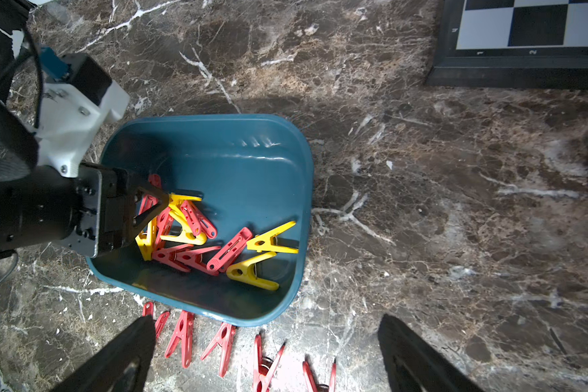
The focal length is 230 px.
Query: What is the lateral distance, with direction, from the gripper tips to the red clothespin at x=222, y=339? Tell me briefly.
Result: About 4.5cm to the left.
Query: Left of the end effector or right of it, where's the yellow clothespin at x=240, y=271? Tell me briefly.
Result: Hmm, left.
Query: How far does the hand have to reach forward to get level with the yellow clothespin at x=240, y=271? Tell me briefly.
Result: That'd be 12.0cm.
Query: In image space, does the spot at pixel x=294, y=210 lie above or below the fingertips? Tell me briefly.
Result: The spot at pixel x=294, y=210 appears above the fingertips in the 2D image.
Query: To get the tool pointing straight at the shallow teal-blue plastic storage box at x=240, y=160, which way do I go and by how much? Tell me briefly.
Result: Just 3.1cm to the left and 0.4cm up.
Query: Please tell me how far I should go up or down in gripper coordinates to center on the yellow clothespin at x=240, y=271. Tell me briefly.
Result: The gripper should go 8.7cm down.
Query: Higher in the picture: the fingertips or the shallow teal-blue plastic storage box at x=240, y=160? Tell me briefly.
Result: In the picture, the shallow teal-blue plastic storage box at x=240, y=160 appears higher than the fingertips.
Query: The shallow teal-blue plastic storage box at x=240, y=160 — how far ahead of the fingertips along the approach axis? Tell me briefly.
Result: 19.7cm or so.
